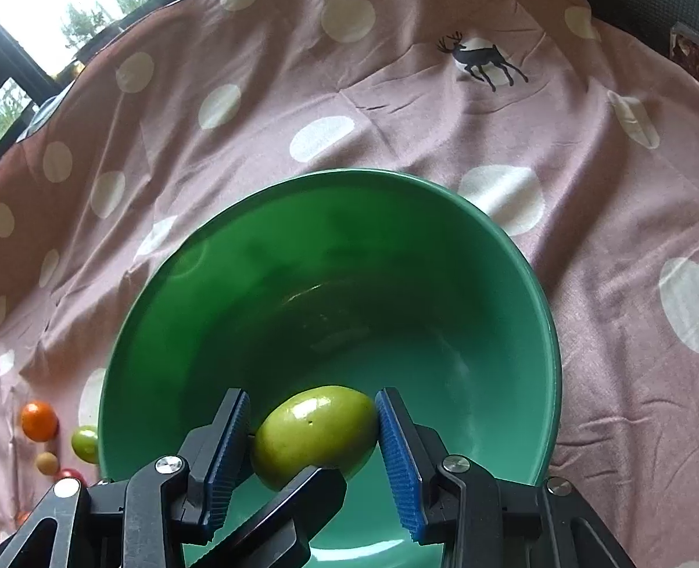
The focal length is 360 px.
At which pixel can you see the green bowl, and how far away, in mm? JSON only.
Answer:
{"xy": [520, 268], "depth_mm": 112}

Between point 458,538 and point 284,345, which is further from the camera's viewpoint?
point 284,345

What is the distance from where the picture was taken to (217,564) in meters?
0.063

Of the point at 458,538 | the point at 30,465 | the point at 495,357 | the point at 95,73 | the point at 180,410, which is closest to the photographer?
the point at 458,538

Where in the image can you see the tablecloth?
(607, 151)

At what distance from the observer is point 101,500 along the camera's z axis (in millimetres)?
59

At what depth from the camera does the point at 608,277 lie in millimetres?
179

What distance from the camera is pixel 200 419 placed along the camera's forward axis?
19.6 centimetres

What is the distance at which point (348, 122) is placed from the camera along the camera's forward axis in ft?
1.066

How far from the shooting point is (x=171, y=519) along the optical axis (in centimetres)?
5.9

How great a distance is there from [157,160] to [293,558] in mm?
463

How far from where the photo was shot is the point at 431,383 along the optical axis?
175 mm

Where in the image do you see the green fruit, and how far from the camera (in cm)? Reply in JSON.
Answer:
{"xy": [314, 445], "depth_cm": 9.8}

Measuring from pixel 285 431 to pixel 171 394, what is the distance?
128 mm

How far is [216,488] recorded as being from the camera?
71 millimetres

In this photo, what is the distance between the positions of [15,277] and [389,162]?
2.265 feet

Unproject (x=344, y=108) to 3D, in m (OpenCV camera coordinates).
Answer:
(-0.001, -0.182, 0.342)

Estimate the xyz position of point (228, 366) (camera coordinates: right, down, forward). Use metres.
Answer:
(-0.077, 0.052, 0.215)

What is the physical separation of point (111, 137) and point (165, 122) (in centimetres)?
9.8

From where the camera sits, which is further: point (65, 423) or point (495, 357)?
point (65, 423)
